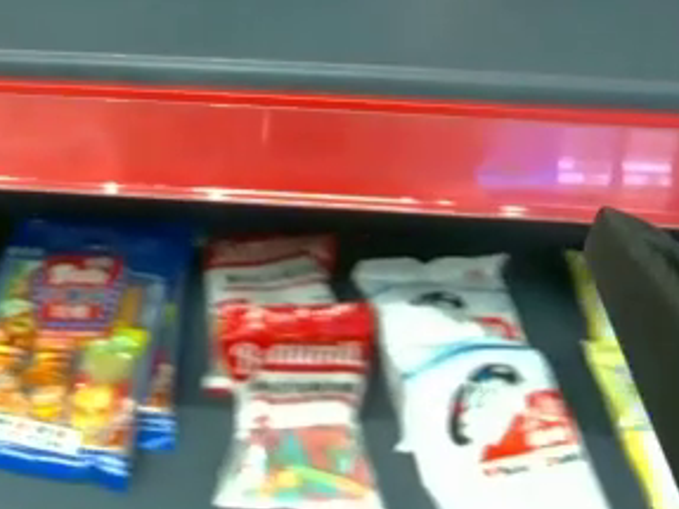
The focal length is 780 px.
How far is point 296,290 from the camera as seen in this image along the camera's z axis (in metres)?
0.651

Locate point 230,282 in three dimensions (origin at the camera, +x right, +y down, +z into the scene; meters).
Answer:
(-0.092, 0.026, 0.659)

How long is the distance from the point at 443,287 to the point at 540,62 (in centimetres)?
41.2

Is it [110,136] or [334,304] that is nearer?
[110,136]

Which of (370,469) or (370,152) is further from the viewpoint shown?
(370,469)

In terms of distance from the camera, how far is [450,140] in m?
0.272

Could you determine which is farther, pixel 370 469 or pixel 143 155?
pixel 370 469

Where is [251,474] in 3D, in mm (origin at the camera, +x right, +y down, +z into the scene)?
(-63, 159, 558)

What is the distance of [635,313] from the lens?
0.405ft

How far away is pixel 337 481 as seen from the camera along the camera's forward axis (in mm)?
567

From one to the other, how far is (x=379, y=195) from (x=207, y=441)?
36.9 cm

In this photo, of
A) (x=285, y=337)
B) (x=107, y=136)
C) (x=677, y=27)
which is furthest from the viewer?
(x=285, y=337)

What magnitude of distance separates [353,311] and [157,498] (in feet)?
0.684

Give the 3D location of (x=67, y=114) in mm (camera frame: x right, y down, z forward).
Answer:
(-93, -47, 262)

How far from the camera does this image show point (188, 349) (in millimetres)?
635

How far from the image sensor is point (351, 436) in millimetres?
587

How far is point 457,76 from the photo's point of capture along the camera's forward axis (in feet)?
0.883

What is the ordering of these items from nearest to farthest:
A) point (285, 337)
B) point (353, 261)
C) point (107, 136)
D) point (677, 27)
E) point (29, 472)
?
point (107, 136), point (677, 27), point (29, 472), point (285, 337), point (353, 261)

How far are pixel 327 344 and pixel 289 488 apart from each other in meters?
0.116

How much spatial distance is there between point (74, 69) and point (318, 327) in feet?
1.284

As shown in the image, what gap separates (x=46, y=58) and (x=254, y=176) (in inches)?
3.23

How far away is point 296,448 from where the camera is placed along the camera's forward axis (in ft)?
1.875

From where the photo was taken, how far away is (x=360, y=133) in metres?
0.270
